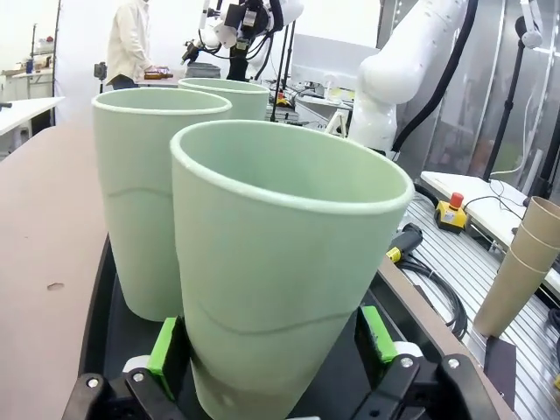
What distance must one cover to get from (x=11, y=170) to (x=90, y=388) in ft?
1.699

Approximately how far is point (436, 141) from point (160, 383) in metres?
3.716

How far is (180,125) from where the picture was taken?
147 millimetres

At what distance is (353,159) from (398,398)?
0.096 m

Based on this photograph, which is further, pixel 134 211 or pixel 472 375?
pixel 134 211

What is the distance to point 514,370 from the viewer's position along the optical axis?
352mm

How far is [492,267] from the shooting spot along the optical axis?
652mm

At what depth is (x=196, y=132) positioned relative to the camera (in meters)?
0.115

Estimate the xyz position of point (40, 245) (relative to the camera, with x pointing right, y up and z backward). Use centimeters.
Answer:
(-24.6, -3.2, -26.8)

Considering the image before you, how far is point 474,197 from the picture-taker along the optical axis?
0.886m

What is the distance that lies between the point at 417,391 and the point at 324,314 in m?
0.046

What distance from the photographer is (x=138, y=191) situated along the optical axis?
0.159m

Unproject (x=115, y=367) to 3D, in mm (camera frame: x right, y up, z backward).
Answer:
(-108, -102, -178)

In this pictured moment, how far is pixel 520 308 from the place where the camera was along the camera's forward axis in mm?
396

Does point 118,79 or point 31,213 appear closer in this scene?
point 31,213

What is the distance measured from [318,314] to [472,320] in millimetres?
542

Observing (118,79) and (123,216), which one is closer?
(123,216)

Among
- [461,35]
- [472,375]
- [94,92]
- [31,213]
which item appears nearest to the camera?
[472,375]

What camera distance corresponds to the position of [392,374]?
0.090 m

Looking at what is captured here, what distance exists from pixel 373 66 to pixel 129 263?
613 mm

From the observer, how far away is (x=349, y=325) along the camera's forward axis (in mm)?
251

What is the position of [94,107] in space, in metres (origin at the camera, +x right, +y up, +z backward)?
(-0.097, 0.058, -0.143)

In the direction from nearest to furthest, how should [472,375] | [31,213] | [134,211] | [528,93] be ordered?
[472,375]
[134,211]
[31,213]
[528,93]
